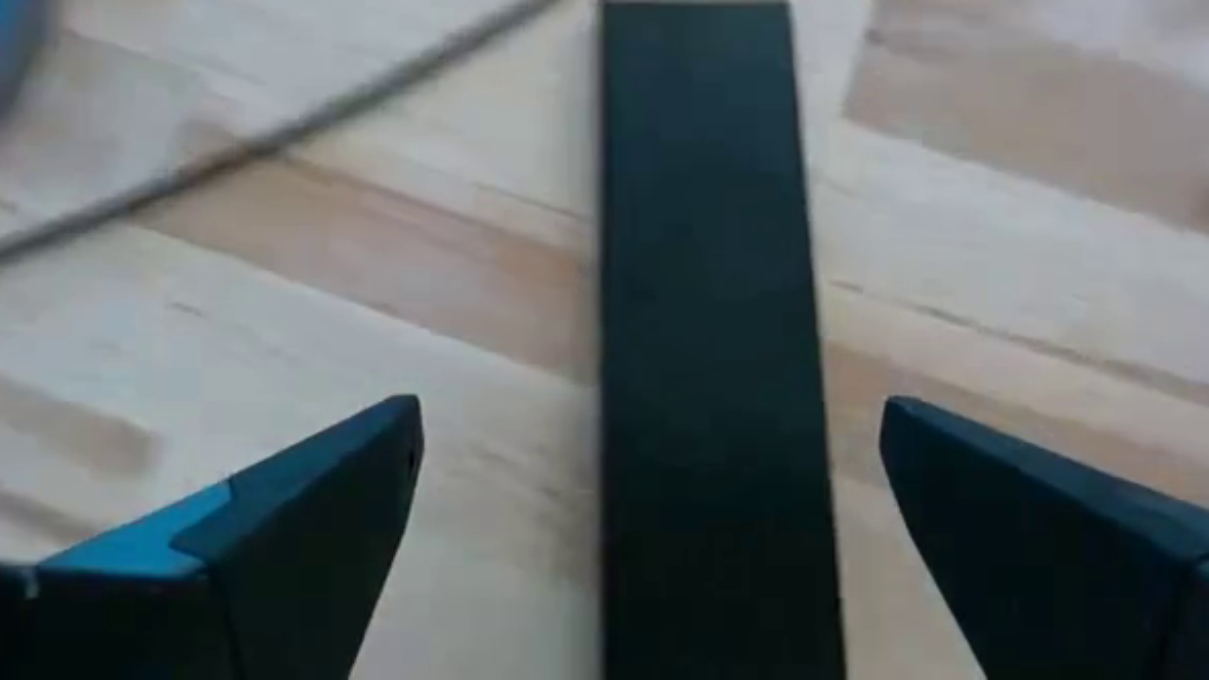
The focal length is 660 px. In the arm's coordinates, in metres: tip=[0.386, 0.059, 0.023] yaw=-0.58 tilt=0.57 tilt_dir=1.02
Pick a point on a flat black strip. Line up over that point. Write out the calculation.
Flat black strip: at (718, 332)
Going straight down, the gripper lands at: (647, 433)
Error right in the picture ≈ 0.016 m
Error up in the picture ≈ 0.023 m
Picture right, in the arm's axes = (cos(yaw), sin(yaw)) = (cos(-0.58), sin(-0.58)) = (0.836, -0.548)
Picture up, in the arm's axes = (-sin(yaw), cos(yaw)) = (0.548, 0.836)
Move = error right × picture right + error up × picture up = 0.016 × (0.836, -0.548) + 0.023 × (0.548, 0.836) = (0.026, 0.010) m
Target = tip + move = (0.386, 0.059) + (0.026, 0.010) = (0.412, 0.069) m
Distance to move = √(0.026² + 0.010²) = 0.028 m
Lined up already (within 0.02 m)? 0.028 ≥ 0.02, so no
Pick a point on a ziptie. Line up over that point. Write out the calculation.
Ziptie: at (273, 138)
Going straight down, the gripper lands at: (647, 433)
Error right in the picture ≈ -0.091 m
Error up in the picture ≈ 0.072 m
Picture right, in the arm's axes = (cos(yaw), sin(yaw)) = (cos(-0.58), sin(-0.58)) = (0.836, -0.548)
Picture up, in the arm's axes = (-sin(yaw), cos(yaw)) = (0.548, 0.836)
Move = error right × picture right + error up × picture up = -0.091 × (0.836, -0.548) + 0.072 × (0.548, 0.836) = (-0.037, 0.110) m
Target = tip + move = (0.386, 0.059) + (-0.037, 0.110) = (0.349, 0.169) m
Distance to move = √((-0.037)² + 0.110²) = 0.116 m
Lined up already (within 0.02 m)? 0.116 ≥ 0.02, so no
